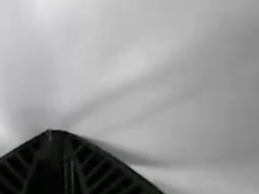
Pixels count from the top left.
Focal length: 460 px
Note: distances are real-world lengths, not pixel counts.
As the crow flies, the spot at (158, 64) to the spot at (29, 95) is 3.3 cm.
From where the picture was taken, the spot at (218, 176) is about 13.3 cm away.
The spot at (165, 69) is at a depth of 11.3 cm.
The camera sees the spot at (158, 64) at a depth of 11.2 cm.
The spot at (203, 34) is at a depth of 10.9 cm.
